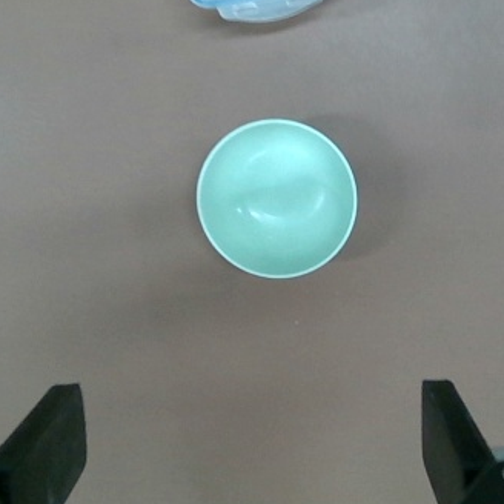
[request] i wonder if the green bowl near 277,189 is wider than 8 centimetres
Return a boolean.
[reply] True
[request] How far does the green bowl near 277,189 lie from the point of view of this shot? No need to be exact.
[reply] Its depth is about 21 inches.
